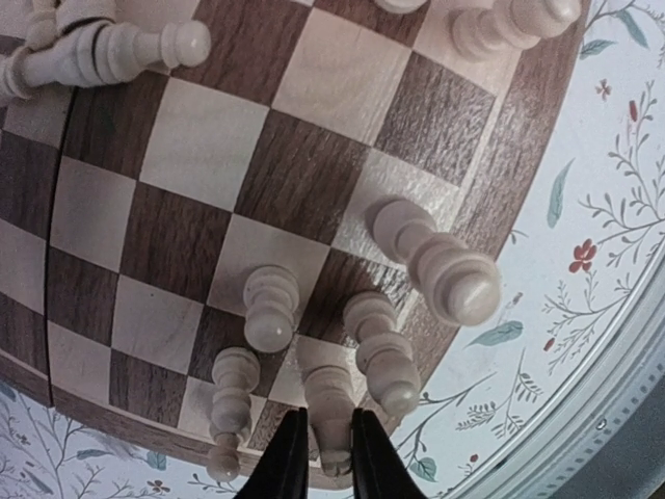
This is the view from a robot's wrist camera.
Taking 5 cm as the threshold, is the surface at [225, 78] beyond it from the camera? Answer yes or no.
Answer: Yes
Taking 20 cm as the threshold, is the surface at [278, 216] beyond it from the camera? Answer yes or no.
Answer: No
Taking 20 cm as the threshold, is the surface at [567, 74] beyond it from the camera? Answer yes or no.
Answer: No
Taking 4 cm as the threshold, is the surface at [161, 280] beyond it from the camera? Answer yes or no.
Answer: Yes
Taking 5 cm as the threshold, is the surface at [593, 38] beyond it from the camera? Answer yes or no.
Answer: Yes
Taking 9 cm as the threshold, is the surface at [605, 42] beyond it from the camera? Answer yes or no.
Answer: Yes
